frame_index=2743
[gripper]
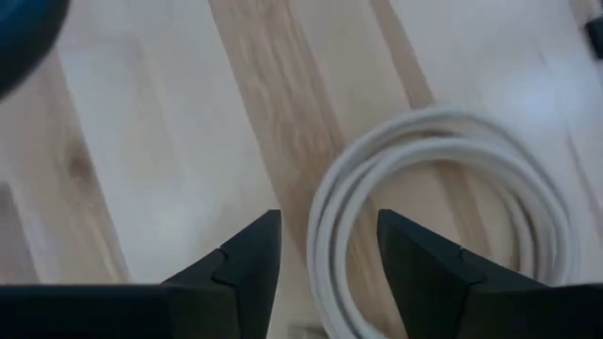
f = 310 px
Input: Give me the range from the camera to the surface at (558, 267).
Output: About 0.167 meters.
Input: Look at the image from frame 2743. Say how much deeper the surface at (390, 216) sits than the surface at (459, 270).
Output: About 0.036 meters.
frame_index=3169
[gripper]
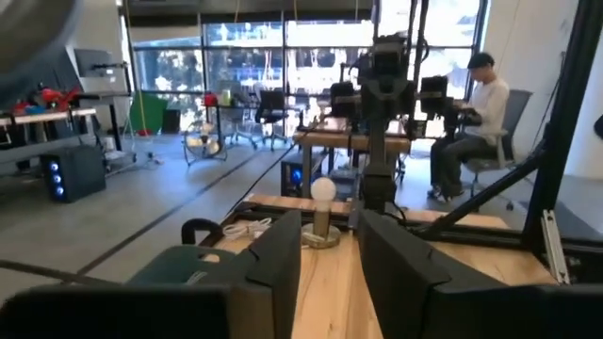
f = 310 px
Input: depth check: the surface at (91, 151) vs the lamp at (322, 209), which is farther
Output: The surface at (91, 151).
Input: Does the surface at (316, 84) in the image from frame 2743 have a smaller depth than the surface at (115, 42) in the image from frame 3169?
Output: Yep.
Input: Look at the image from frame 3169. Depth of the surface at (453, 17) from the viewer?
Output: About 4.019 meters.
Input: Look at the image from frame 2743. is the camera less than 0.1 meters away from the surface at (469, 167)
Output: Nope.
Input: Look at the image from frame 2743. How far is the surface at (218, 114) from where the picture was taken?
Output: About 0.177 meters.
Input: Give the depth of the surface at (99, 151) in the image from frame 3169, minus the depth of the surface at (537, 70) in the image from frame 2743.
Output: 3.202 meters.
